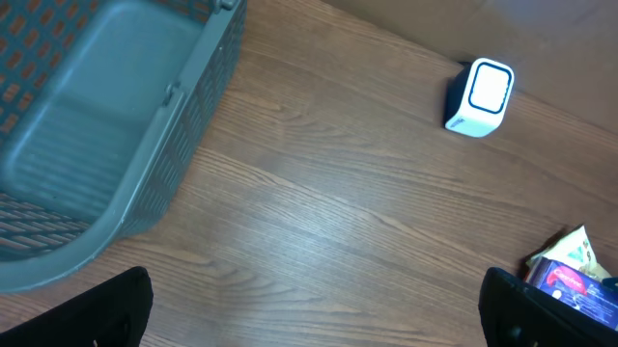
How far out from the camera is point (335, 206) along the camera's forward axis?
21.18 inches

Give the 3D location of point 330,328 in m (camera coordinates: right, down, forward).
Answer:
(0.032, 0.242, 0.491)

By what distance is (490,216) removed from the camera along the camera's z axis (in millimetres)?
596

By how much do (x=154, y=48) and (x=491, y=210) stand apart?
672mm

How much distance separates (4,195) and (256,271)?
35.1 centimetres

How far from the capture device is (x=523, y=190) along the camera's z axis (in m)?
0.626

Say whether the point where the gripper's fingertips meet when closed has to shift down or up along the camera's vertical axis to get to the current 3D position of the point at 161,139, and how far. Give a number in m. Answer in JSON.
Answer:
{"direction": "up", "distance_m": 0.060}

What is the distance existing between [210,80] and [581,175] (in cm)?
77.3

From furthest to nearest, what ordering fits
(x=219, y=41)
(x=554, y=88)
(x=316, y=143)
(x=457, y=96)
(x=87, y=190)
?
(x=554, y=88) > (x=457, y=96) > (x=316, y=143) > (x=87, y=190) > (x=219, y=41)

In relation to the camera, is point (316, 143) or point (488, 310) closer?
point (488, 310)

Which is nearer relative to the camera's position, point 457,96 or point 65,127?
point 65,127

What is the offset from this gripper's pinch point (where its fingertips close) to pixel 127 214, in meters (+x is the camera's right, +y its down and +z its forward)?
(-0.125, -0.006, 0.120)

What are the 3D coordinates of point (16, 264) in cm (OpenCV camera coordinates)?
(-18.3, 5.6, 19.4)

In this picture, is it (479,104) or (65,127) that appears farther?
(479,104)

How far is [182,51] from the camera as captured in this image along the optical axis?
52.2 centimetres

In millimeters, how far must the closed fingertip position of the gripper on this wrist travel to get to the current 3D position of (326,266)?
433

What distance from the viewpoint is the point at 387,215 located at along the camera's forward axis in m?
0.553

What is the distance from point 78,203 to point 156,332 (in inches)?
8.35

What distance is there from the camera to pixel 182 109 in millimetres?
244

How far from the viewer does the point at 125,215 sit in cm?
21.3

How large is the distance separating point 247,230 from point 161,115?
0.968 ft

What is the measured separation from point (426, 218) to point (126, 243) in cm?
49.3

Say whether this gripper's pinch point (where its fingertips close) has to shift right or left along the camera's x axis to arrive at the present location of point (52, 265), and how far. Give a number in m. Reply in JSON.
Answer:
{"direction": "left", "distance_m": 0.162}

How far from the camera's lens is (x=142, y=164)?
0.736 feet

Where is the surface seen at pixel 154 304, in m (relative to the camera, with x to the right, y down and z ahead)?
(-0.226, 0.187, 0.448)

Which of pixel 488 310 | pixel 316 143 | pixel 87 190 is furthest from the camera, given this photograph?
pixel 316 143

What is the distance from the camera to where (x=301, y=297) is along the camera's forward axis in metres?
0.492
